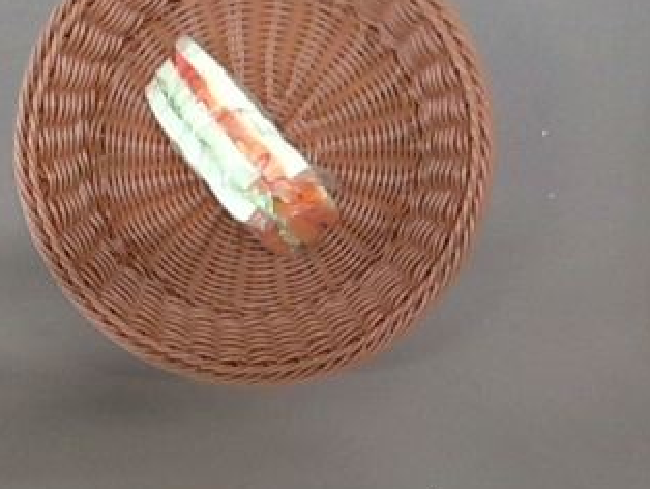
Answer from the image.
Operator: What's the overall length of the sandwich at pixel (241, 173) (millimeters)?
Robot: 147 mm
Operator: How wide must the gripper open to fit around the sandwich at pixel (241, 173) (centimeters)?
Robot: 4.8 cm
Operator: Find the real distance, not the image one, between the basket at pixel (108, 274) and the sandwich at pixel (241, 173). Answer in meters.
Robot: 0.151 m
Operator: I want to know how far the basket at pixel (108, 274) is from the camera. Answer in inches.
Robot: 21.3 in
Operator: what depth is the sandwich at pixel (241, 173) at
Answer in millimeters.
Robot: 429 mm
